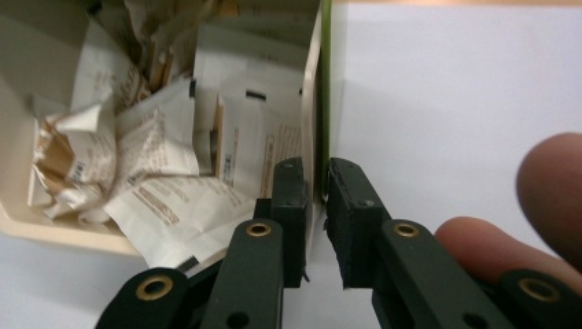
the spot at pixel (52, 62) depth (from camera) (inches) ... 5
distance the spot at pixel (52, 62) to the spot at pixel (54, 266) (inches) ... 5
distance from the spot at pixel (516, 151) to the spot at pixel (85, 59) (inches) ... 10
